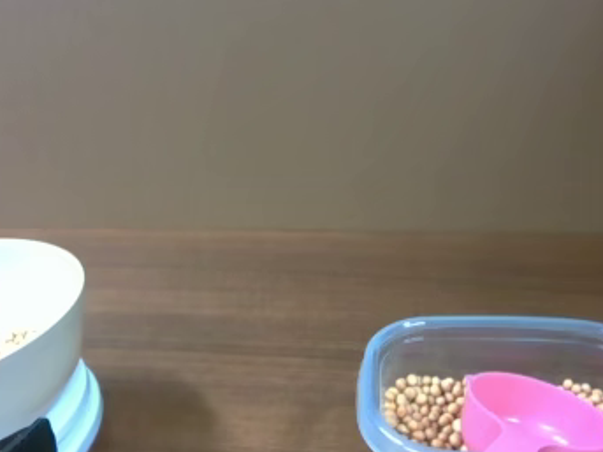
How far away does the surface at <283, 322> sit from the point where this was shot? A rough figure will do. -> The depth is 471 millimeters.
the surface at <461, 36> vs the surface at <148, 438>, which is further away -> That's the surface at <461, 36>.
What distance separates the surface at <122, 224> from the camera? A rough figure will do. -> I'd estimate 667 millimeters.
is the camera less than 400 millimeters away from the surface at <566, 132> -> No.
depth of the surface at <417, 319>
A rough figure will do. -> 333 millimeters from the camera.
